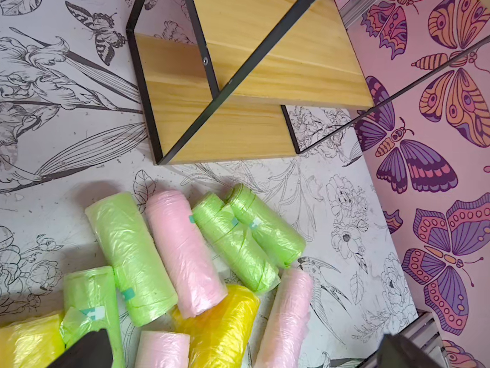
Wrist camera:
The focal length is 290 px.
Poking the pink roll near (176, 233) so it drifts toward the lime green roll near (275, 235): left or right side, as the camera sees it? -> Left
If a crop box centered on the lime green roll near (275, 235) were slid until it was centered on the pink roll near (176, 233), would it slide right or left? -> Left
